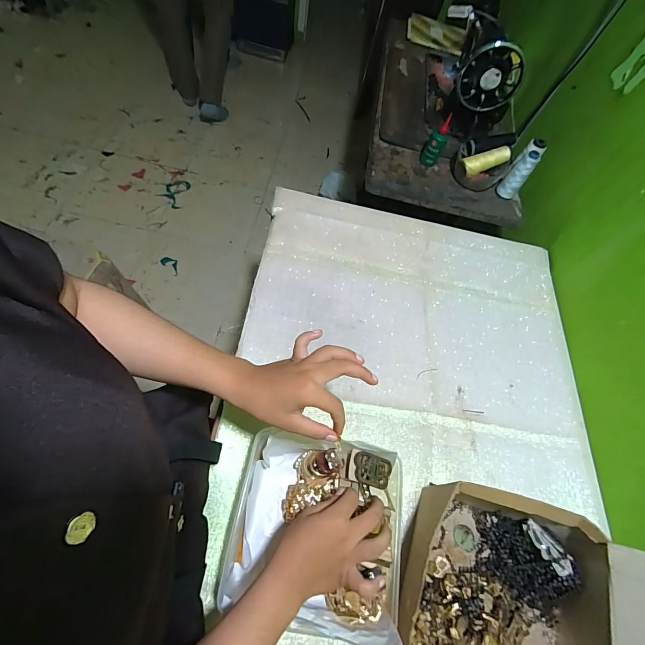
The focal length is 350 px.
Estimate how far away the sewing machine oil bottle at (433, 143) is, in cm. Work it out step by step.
Endpoints: (452, 112), (423, 165)
Real span ≈ 14.3 cm
Apparent span = √((452 − 423)² + (165 − 112)²) = 60 px
Depth = focal length × real span / apparent span = 350 × 14.3 / 60 = 83.4 cm
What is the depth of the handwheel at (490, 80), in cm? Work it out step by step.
Endpoints: (491, 41), (491, 110)
Real span ≈ 15.3 cm
Apparent span = 110 − 41 = 69 px
Depth = focal length × real span / apparent span = 350 × 15.3 / 69 = 77.6 cm
